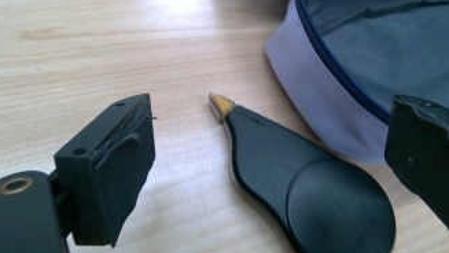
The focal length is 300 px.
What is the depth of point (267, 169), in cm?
13.1
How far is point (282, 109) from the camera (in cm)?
16.2
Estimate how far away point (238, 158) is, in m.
0.132
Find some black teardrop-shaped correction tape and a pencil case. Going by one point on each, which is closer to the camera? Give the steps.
Black teardrop-shaped correction tape: pixel (324, 200), depth: about 12.5 cm
Pencil case: pixel (407, 22), depth: about 20.3 cm
Compare the depths: 12.5 < 20.3
Answer: black teardrop-shaped correction tape
